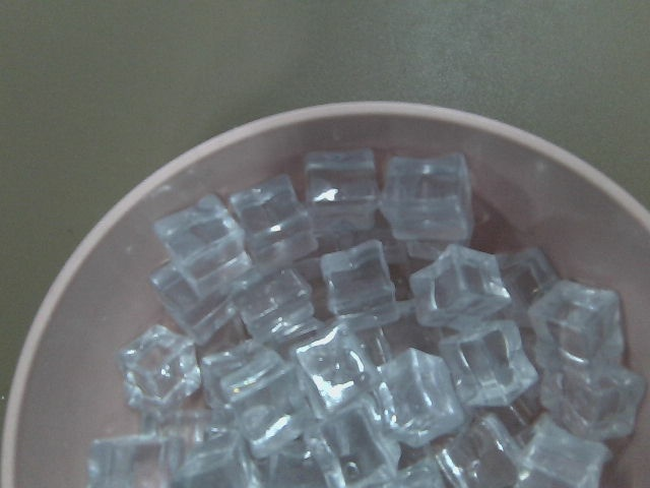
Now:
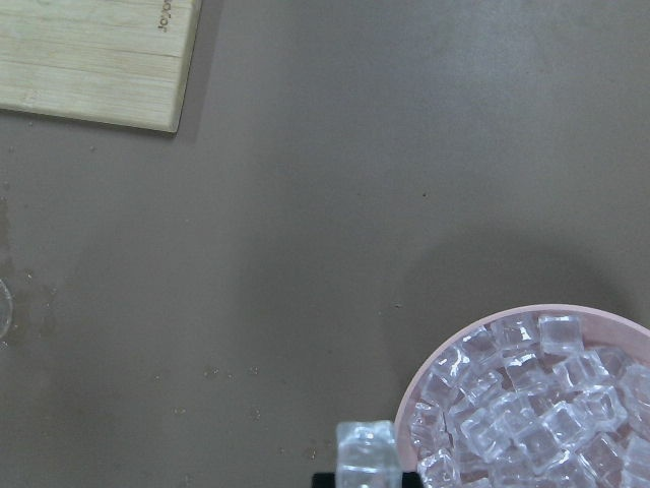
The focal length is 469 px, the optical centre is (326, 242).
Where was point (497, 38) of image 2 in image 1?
out of view
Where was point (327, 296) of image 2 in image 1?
[81, 135]
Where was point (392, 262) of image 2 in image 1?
[197, 91]
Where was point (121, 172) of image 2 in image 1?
out of view
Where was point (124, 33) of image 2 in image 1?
out of view
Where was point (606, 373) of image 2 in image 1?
[509, 295]
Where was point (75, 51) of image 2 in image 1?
out of view
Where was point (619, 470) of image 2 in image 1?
[502, 485]
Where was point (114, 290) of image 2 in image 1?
out of view
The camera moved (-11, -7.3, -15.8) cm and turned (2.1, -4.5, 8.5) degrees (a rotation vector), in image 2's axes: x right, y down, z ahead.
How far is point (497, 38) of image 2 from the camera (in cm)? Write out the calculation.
Match in image 1: out of view, so can't triangulate
Depth by eye ≈ 38.9 cm
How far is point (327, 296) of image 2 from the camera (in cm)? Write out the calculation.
Match in image 1: (81, 135)
Lens distortion: small
Corrected for the turn = (81, 135) rotated by (-2.1, 4.5, -8.5) degrees = (116, 190)
Parallax in x = 116 − 327 = -211 px
Pixels from centre = 116 − 326 = -210 px
Depth = (focal length × move right − pixels from centre × move ahead) / parallax = (469 × (-11) − (-210) × (-15.8)) / (-211) = (-5159 − 3318) / (-211) = -8477 / (-211) = 40.2 cm
